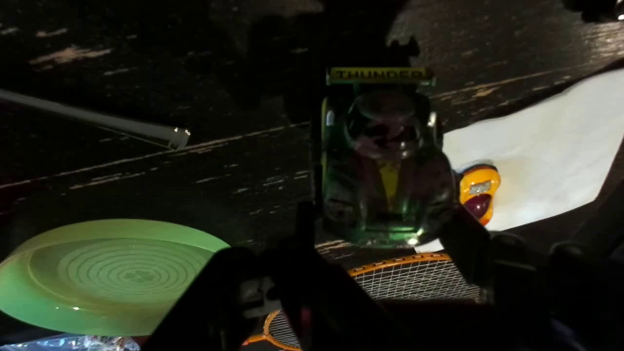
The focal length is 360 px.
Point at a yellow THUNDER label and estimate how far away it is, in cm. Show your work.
Position in the image: (343, 74)
Opposite edges: (328, 75), (433, 76)
Apparent size = sqrt((433 - 328)**2 + (76 - 75)**2) = 105 px
Physical size ~ 4.3 cm
Distance = focal length * physical size / apparent size = 360 * 4.3 / 105 = 14.7 cm
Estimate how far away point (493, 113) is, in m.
0.217
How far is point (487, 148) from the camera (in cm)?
23.9
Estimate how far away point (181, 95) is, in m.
0.173
